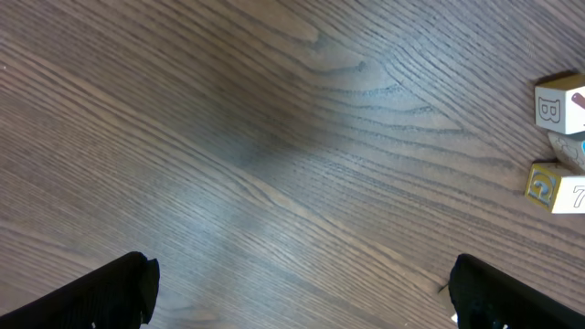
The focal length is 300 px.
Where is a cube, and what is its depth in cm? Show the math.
Pixel: (559, 95)
Opposite edges: (559, 79), (559, 132)
Span in the image = 132 - 79 = 53 px
Actual span ~ 3.7 cm
Distance from the camera = focal length * actual span / span in the image = 300 * 3.7 / 53 = 20.9 cm
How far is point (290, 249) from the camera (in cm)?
27.5
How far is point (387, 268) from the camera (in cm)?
27.9
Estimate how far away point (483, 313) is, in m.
0.074
